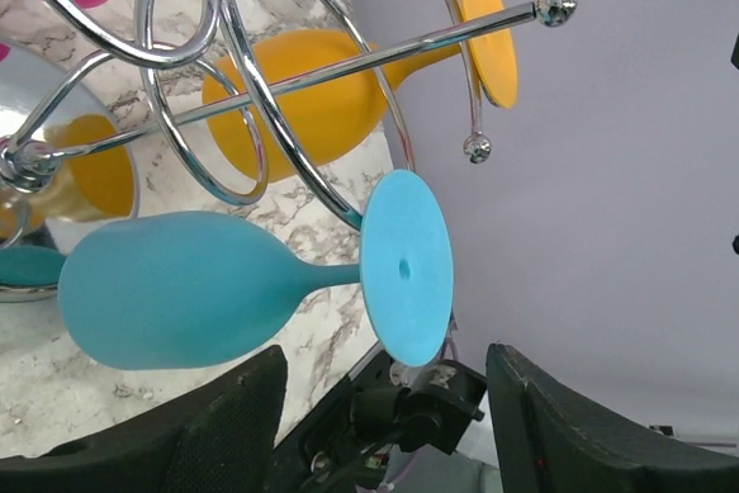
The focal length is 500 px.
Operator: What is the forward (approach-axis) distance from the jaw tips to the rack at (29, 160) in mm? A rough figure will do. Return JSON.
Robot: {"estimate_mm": 134}
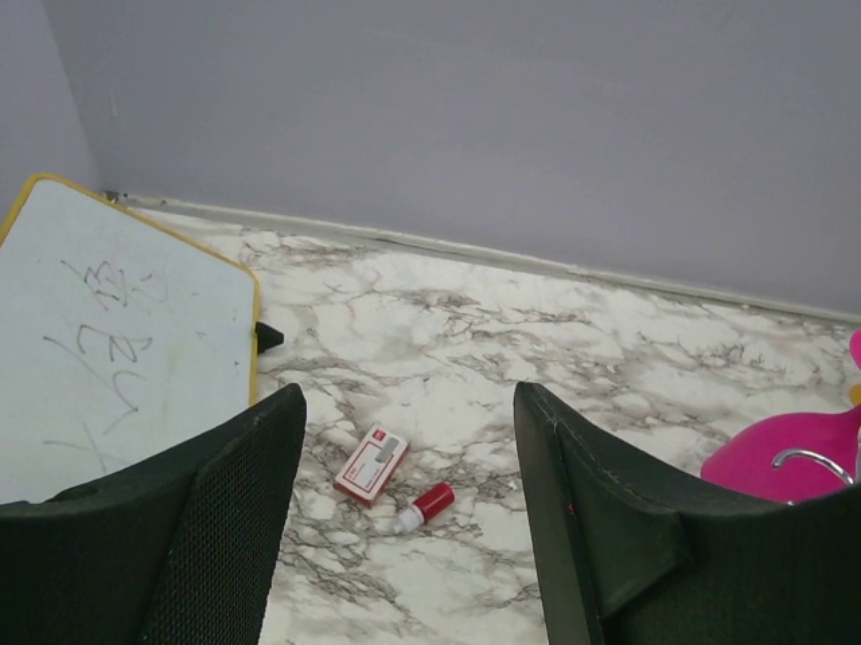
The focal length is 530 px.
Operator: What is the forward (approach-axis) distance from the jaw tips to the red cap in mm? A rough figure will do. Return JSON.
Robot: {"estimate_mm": 92}
